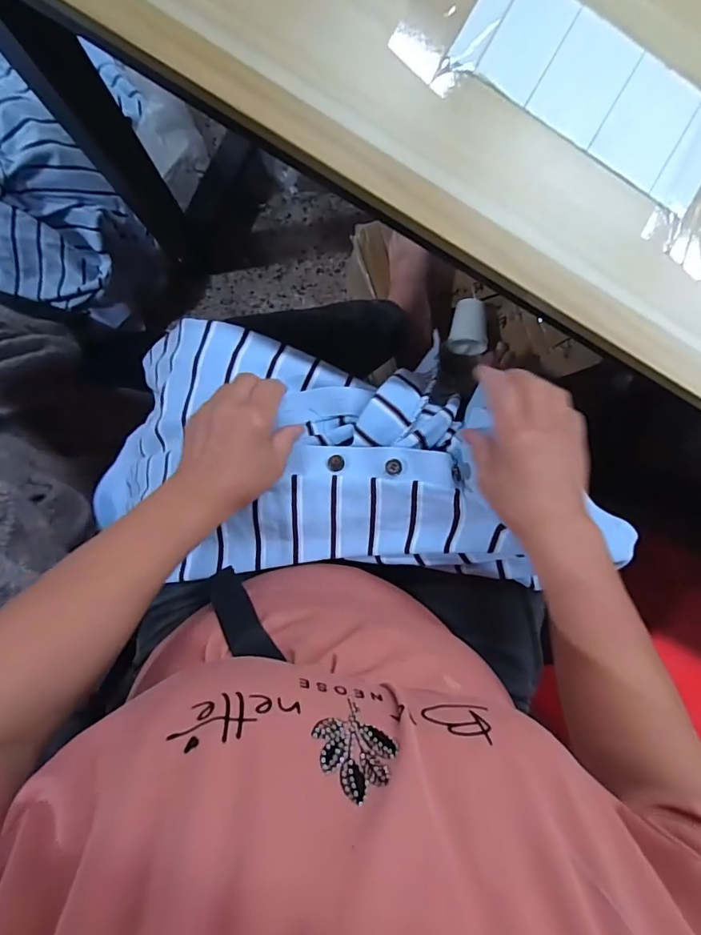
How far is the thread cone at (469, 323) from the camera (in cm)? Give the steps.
Opposite edges: (467, 297), (467, 356)
Real size ≈ 9.4 cm
Size in the image = 356 - 297 = 59 px
Focal length ≈ 480 px
Depth = focal length * real size / size in the image = 480 * 9.4 / 59 = 76.5 cm
